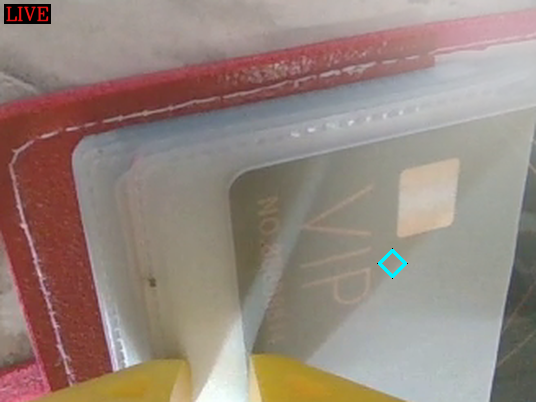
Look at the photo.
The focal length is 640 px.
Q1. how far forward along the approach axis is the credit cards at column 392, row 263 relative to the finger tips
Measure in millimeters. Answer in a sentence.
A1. The axial distance from the jaws to the credit cards at column 392, row 263 is 6mm.

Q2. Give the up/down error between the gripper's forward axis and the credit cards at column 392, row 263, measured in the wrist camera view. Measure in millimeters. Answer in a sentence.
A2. On the wrist cam picture, the credit cards at column 392, row 263 are away from where the fingers aim, vertically, by 18mm up.

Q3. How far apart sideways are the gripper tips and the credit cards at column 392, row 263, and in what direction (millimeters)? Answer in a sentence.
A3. The TCP must translate sideways to align with the credit cards at column 392, row 263, by 25mm to the right.

